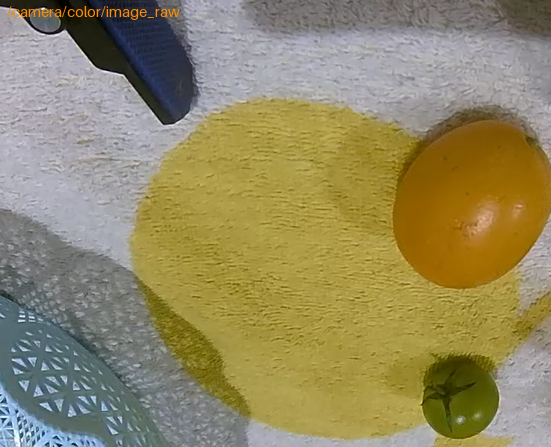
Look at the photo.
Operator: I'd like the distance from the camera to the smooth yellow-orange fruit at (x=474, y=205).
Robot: By my estimate, the smooth yellow-orange fruit at (x=474, y=205) is 9.1 centimetres from the camera.
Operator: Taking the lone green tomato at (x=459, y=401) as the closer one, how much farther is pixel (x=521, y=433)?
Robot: Compared with the lone green tomato at (x=459, y=401), pixel (x=521, y=433) is farther from the lens by 3.9 centimetres.
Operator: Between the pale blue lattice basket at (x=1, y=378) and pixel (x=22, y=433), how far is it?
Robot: The segment joining pixel (x=22, y=433) and the pale blue lattice basket at (x=1, y=378) has a length of 18.5 centimetres.
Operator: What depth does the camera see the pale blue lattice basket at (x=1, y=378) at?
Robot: The distance between the lens and the pale blue lattice basket at (x=1, y=378) is 10.4 centimetres.
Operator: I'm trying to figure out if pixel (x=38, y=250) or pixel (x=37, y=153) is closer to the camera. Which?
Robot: Comparing pixel (x=38, y=250) and pixel (x=37, y=153), the smaller distance from the camera belongs to pixel (x=37, y=153).
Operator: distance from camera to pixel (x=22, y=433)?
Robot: The photo places pixel (x=22, y=433) at a depth of 24.1 centimetres.
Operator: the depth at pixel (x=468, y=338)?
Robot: Pixel (x=468, y=338) has a depth from the camera of 15.2 centimetres.
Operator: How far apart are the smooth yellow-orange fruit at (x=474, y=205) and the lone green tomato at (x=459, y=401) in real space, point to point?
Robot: The smooth yellow-orange fruit at (x=474, y=205) and the lone green tomato at (x=459, y=401) sit about 8.9 centimetres from each other.
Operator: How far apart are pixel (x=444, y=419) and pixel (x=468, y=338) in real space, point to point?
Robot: distance from pixel (x=444, y=419) to pixel (x=468, y=338) is roughly 3.1 centimetres
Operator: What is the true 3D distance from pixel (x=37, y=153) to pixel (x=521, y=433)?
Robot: The straight-line distance between pixel (x=37, y=153) and pixel (x=521, y=433) is 23.4 centimetres.
